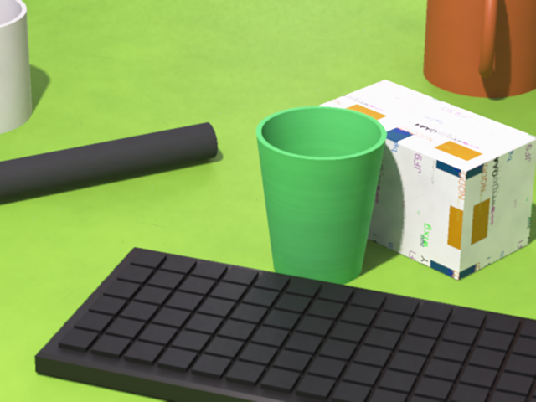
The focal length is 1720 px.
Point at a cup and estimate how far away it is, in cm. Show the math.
Location: (320, 189)
Edges: (295, 275), (326, 107)
Apparent span = √((326 − 295)² + (275 − 107)²) = 171 px
Actual span ≈ 10.2 cm
Depth = focal length × actual span / apparent span = 1720 × 10.2 / 171 = 102.6 cm
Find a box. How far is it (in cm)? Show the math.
Location: (446, 181)
Edges: (394, 250), (449, 105)
Apparent span = √((449 − 394)² + (250 − 105)²) = 155 px
Actual span ≈ 9.7 cm
Depth = focal length × actual span / apparent span = 1720 × 9.7 / 155 = 107.6 cm
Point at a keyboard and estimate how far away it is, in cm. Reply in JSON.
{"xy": [283, 339], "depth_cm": 91.9}
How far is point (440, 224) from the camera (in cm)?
100.9
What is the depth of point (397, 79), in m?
1.289
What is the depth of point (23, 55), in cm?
119.2
